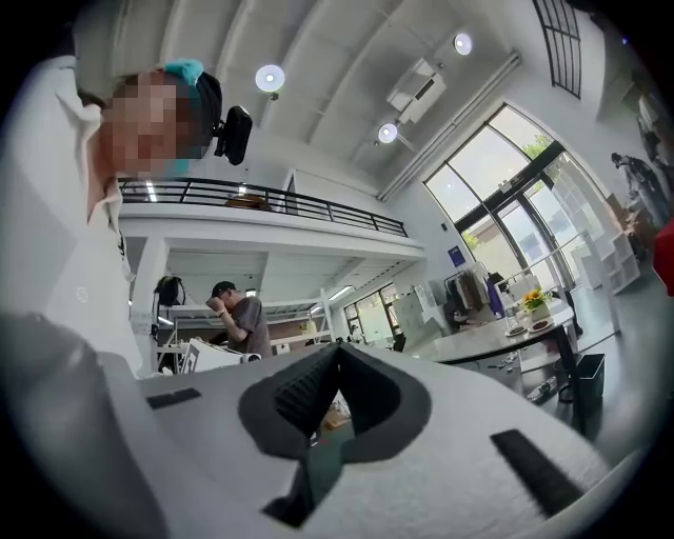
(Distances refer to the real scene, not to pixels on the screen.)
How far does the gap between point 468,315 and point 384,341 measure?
306.8 centimetres

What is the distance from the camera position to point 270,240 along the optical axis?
78.77 inches

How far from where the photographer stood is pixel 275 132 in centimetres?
345.0

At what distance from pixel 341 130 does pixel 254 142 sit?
245.9 cm

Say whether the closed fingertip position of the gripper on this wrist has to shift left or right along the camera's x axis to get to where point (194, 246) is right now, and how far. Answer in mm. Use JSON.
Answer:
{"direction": "left", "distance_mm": 1745}

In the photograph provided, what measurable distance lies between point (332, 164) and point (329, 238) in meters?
3.279

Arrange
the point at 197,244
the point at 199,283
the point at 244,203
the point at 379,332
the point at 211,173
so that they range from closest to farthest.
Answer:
the point at 197,244 < the point at 244,203 < the point at 199,283 < the point at 211,173 < the point at 379,332

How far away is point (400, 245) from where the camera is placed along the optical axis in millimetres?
3738

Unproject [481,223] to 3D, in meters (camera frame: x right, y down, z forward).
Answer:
(3.589, -1.009, 3.108)

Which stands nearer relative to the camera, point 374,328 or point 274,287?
point 274,287

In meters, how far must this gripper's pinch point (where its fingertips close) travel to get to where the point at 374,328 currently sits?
6.327

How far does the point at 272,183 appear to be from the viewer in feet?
14.501

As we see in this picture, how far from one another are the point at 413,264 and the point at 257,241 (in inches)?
166.83

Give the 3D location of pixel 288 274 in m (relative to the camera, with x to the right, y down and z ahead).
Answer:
(-1.149, 0.234, 3.528)

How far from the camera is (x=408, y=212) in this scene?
4.722 metres

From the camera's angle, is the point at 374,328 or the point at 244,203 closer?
the point at 244,203

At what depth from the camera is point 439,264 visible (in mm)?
3835

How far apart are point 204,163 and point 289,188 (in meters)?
2.515

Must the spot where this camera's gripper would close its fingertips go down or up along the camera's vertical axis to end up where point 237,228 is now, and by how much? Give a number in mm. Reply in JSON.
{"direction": "up", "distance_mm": 501}

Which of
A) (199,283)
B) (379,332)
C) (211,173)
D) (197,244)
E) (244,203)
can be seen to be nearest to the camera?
(197,244)

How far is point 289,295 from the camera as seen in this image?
4.741 meters

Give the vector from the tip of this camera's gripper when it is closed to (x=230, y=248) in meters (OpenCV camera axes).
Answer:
(-1.393, -0.248, 1.714)

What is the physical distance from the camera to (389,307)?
17.785 ft

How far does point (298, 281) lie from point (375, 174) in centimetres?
462.2

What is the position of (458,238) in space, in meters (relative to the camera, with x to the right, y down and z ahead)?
(3.040, -0.646, 3.428)

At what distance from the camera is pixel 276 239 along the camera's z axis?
81.24 inches

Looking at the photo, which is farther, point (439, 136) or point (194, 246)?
point (439, 136)
